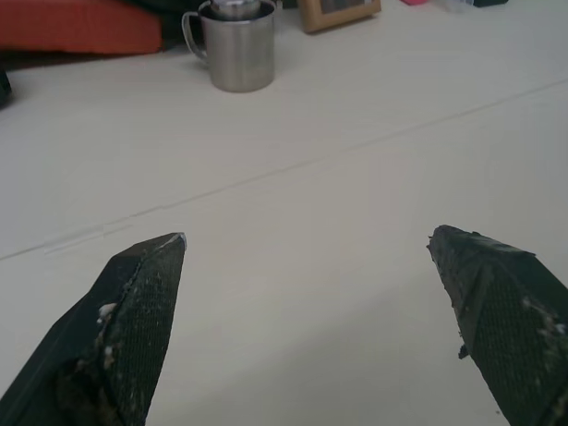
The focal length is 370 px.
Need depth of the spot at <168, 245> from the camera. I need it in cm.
9.0
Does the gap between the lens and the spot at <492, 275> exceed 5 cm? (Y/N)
Y.
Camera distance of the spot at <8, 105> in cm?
37.2
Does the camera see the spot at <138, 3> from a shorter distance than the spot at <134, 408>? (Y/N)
N.
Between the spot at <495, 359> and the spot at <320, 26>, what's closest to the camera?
spot at <495, 359>
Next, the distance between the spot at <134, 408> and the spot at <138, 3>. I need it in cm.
48.0
